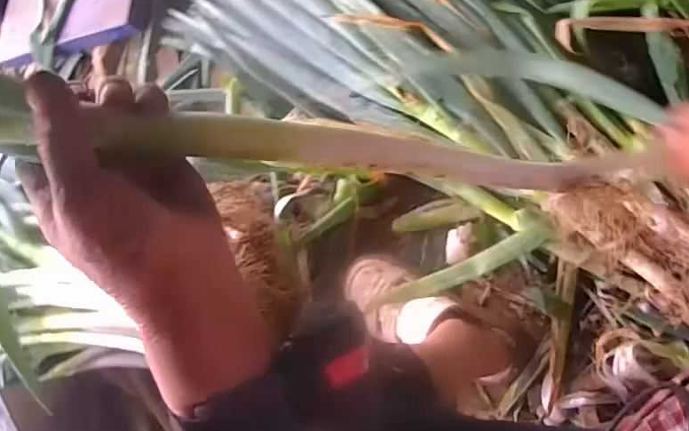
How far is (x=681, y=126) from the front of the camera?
16.23 inches

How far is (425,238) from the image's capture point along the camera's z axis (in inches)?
27.77

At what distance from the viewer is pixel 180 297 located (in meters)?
0.201

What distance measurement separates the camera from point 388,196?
27.46 inches

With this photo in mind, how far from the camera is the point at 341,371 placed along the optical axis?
22.7 centimetres

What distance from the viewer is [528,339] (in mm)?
655

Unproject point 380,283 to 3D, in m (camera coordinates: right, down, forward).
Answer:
(0.043, 0.083, 0.665)

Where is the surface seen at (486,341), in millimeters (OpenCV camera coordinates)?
(160, 143, 596)

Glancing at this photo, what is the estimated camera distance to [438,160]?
0.301 meters

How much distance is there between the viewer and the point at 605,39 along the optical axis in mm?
588

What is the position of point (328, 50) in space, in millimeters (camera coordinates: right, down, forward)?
(-23, -212, 685)

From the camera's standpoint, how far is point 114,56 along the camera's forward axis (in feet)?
2.859
